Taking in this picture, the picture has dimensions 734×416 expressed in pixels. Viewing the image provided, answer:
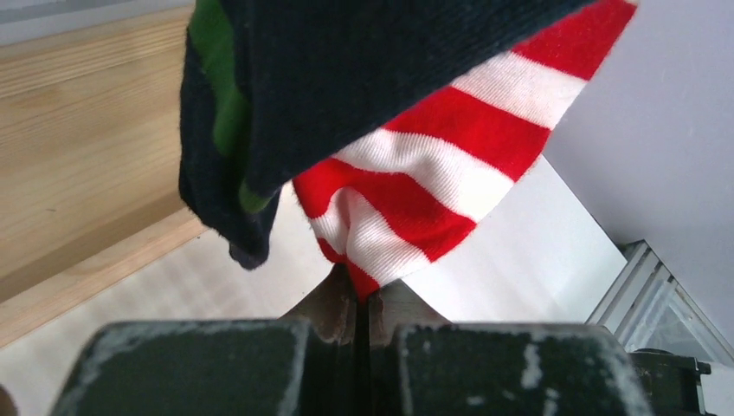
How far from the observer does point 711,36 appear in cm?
46.2

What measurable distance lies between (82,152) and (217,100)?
1.298ft

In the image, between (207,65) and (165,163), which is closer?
(207,65)

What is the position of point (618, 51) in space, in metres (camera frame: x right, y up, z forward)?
(0.365, 0.231, 0.538)

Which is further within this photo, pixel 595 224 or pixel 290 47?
pixel 595 224

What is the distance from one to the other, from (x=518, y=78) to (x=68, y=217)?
16.65 inches

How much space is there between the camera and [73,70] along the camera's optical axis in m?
0.40

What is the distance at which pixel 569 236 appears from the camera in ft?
1.94

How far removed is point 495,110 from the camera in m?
0.09

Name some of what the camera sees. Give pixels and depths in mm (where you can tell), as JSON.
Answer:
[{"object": "green band", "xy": [231, 117]}, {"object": "striped fabric", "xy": [415, 182], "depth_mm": 95}]

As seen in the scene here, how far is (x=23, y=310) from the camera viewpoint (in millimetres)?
283

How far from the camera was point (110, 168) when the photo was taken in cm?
38.4

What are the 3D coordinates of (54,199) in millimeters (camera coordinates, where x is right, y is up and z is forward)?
(-303, 9, 356)

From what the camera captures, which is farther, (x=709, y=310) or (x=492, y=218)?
(x=709, y=310)

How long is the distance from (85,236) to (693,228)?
2.694 feet

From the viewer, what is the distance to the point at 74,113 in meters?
0.39

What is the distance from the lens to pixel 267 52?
68 millimetres

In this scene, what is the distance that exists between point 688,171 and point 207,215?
0.69 m
